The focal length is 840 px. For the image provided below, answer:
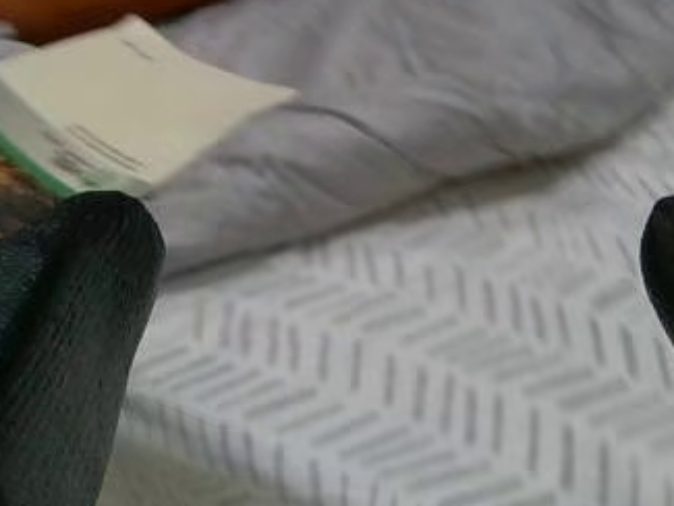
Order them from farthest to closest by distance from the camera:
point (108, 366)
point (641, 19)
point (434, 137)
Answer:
point (641, 19)
point (434, 137)
point (108, 366)

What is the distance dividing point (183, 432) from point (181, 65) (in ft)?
1.068

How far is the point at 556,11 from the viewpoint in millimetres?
714

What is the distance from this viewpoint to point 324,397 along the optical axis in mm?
469

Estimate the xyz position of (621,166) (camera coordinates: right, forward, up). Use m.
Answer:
(0.198, 0.592, 0.060)

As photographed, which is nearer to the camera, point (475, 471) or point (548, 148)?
point (475, 471)

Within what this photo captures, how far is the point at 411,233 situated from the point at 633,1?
341 millimetres

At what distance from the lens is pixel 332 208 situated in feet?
1.777

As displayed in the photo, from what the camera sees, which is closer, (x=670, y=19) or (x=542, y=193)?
(x=542, y=193)

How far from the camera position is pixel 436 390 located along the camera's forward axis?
461 mm

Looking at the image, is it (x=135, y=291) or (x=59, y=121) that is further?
(x=59, y=121)

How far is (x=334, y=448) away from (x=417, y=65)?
352 millimetres

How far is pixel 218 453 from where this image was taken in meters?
0.474

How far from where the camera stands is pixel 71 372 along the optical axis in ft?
0.253

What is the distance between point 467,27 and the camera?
28.75 inches

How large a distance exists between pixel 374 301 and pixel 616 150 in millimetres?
226

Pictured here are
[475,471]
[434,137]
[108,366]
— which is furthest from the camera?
[434,137]

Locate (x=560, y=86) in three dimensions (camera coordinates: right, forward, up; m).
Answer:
(0.165, 0.618, 0.122)

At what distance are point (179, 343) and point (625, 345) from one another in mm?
251

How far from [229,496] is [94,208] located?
0.415 m

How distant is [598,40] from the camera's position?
675mm

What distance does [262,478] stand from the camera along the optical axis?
458mm

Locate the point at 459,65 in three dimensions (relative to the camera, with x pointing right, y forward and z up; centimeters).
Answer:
(10.0, 68.1, 15.1)
